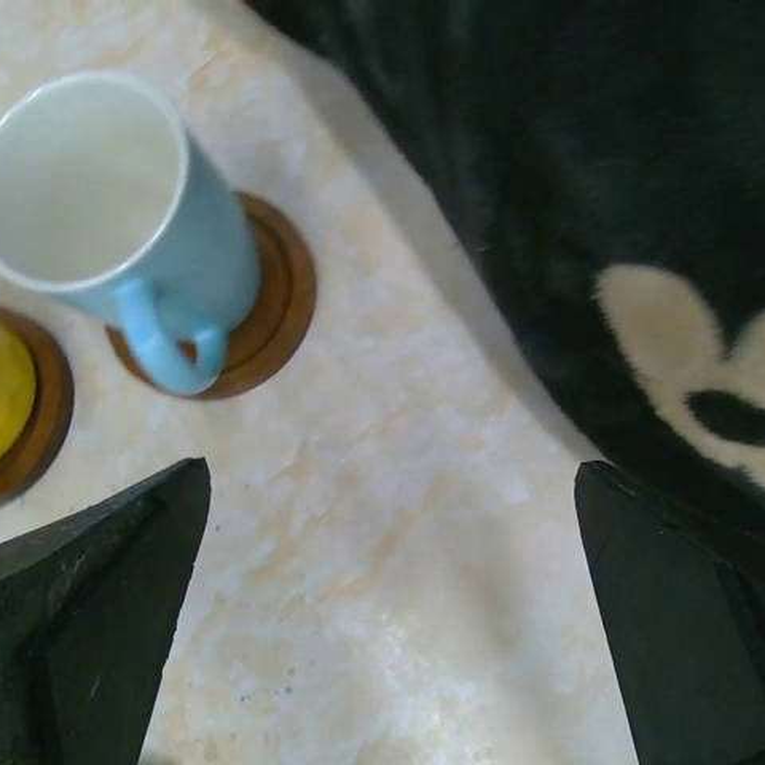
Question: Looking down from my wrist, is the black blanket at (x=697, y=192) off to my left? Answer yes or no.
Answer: No

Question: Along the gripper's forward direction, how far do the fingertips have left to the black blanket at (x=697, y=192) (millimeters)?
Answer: Approximately 34 millimeters

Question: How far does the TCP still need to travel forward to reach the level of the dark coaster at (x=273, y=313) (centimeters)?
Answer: Approximately 14.1 centimeters

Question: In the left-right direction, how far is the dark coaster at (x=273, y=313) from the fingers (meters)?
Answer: Left by 0.061 meters

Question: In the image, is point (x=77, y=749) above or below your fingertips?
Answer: Below

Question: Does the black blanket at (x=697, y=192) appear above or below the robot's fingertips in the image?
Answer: Above

